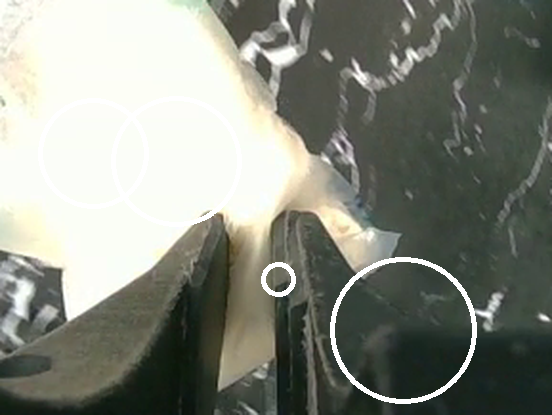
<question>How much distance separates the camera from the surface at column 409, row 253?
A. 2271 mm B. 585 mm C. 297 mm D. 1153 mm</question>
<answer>C.</answer>
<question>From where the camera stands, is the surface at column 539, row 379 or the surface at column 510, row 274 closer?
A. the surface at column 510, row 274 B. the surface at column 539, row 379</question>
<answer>B.</answer>
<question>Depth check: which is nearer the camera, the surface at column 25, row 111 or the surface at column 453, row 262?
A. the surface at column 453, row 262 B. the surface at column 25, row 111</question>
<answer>B.</answer>
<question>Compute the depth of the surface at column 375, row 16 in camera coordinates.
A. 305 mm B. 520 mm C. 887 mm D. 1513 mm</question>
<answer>A.</answer>
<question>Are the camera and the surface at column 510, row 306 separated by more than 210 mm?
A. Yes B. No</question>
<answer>A.</answer>
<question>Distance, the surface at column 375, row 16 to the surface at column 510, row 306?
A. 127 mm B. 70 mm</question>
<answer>A.</answer>
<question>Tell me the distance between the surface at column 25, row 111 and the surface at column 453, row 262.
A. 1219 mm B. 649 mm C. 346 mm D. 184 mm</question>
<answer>D.</answer>
